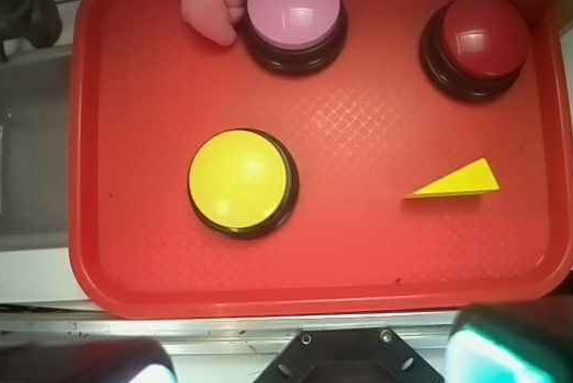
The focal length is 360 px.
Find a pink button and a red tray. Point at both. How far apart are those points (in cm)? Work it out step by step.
Pink button: at (293, 11), depth ≈ 26.8 cm
Red tray: at (344, 260), depth ≈ 29.1 cm
Gap in the image plane ≈ 19.5 cm
Depth gap = 29.1 - 26.8 = 2.3 cm
Total distance = sqrt(gap in the image plane^2 + depth gap^2) = sqrt(19.5^2 + 2.3^2) = 19.6 cm
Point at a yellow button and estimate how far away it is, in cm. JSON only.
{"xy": [240, 179], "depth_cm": 25.9}
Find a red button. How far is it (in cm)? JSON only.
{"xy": [482, 37], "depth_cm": 26.6}
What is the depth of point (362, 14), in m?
0.301
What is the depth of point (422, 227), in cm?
29.3
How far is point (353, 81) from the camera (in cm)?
29.8
